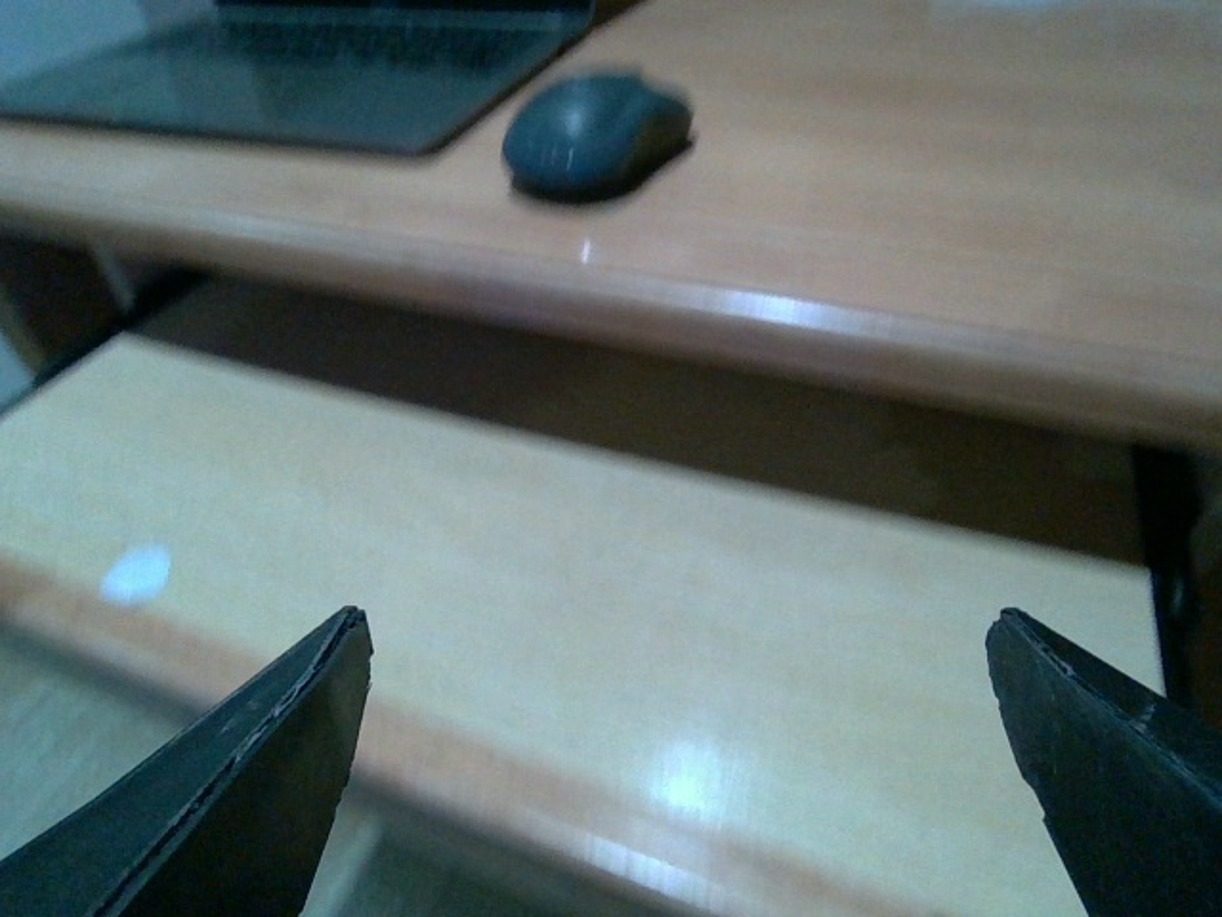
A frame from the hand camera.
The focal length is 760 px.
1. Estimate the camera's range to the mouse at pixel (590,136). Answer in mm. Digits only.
301
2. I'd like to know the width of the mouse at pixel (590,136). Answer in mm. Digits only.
84
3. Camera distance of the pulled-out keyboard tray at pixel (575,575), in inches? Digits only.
10.5
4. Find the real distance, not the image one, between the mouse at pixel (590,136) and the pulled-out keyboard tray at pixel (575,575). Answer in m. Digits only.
0.173
